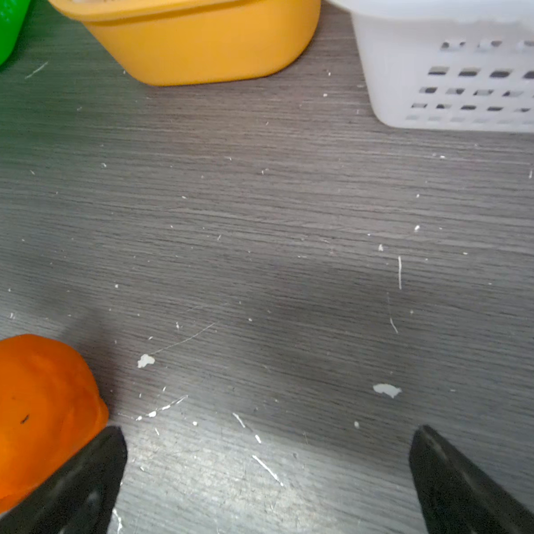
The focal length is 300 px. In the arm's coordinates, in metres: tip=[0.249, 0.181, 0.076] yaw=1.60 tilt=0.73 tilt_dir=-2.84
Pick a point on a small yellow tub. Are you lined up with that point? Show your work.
Small yellow tub: pixel (204, 50)
Spot straight below the gripper: (302, 403)
Offset right in the picture ≈ -0.047 m
Offset up in the picture ≈ 0.178 m
Picture right, in the arm's axes = (cos(yaw), sin(yaw)) = (cos(1.60), sin(1.60)) = (-0.029, 1.000)
Picture up, in the arm's axes = (-sin(yaw), cos(yaw)) = (-1.000, -0.029)
Move = offset right × picture right + offset up × picture up = -0.047 × (-0.029, 1.000) + 0.178 × (-1.000, -0.029) = (-0.177, -0.052) m
New position = tip + move = (0.249, 0.181) + (-0.177, -0.052) = (0.072, 0.129) m
Distance to move = √((-0.177)² + (-0.052)²) = 0.184 m
Lined up (within 0.02 m)? 0.184 ≥ 0.02, so no
